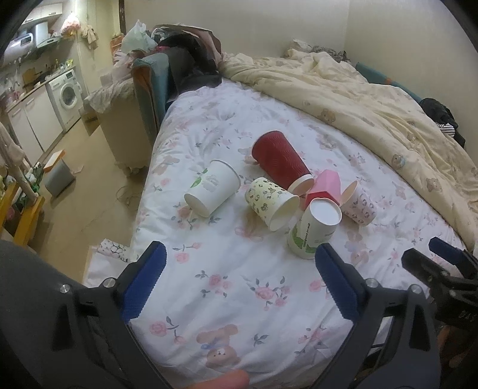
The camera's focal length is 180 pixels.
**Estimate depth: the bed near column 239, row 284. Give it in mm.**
230 mm

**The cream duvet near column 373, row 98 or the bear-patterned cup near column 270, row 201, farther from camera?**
the cream duvet

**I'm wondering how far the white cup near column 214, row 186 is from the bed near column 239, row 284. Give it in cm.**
15.1 cm

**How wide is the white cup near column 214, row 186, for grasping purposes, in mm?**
56 mm

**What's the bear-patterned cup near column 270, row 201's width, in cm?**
5.7 cm

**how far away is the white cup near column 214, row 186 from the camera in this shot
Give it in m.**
0.285 m

